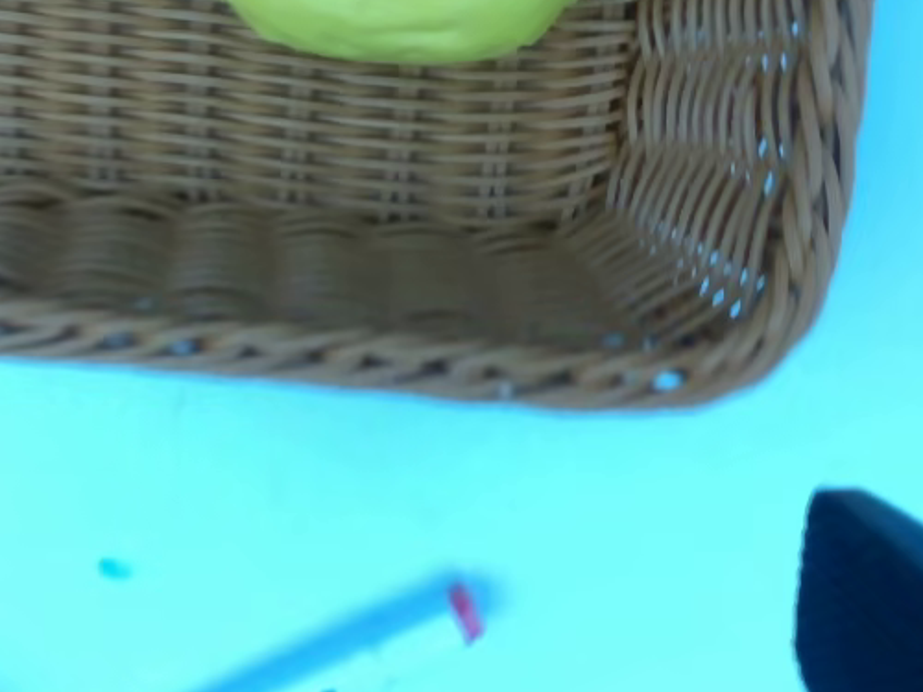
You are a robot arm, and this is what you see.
**Question:** Along the approach vector, what's the offset from the TCP to the light orange basket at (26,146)? Roughly is fine.
**Answer:** 18 centimeters

**Question:** Which way should the end effector shift to line up with the light orange basket, left or right?
**Answer:** Left

